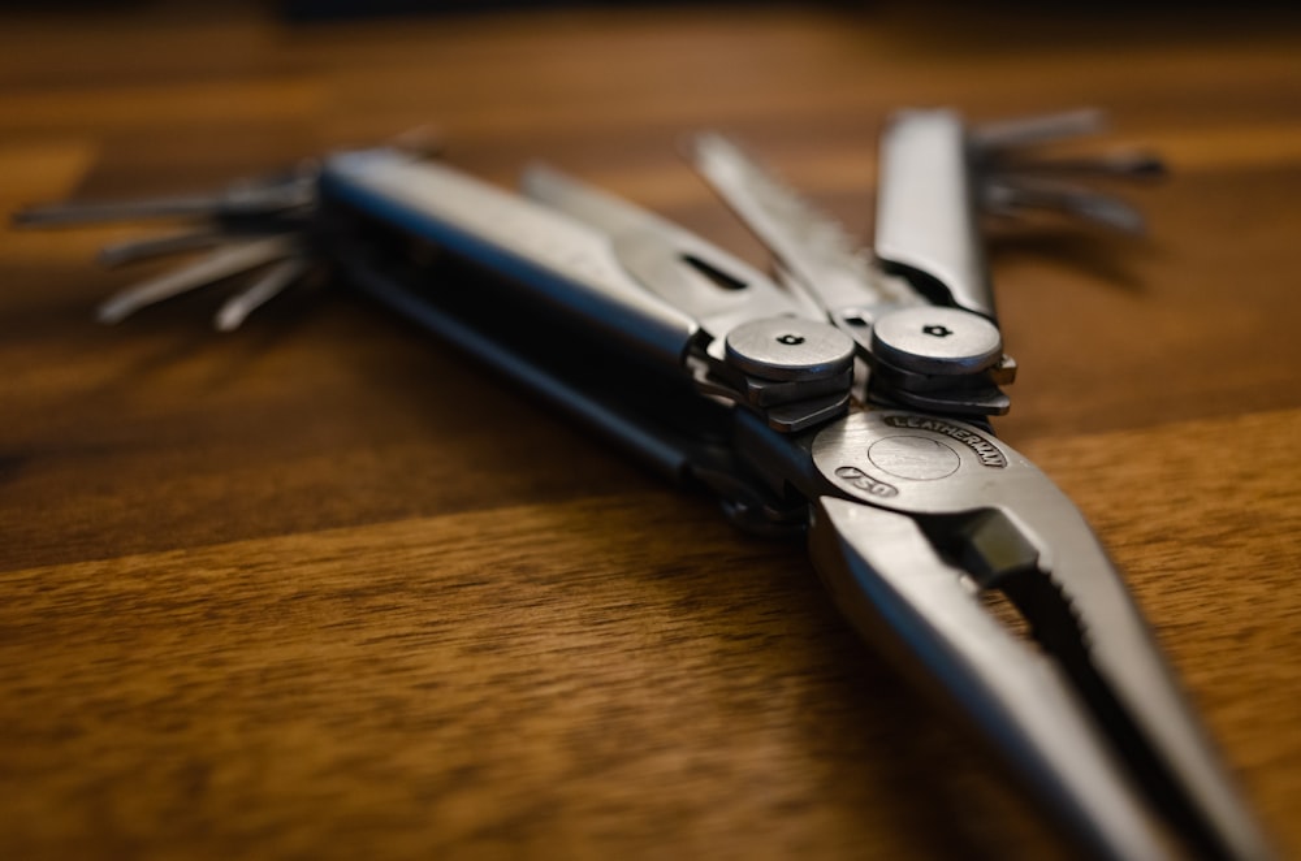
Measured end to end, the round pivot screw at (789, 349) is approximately 1.2 centimeters.
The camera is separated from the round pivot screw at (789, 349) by 16.1 centimeters.
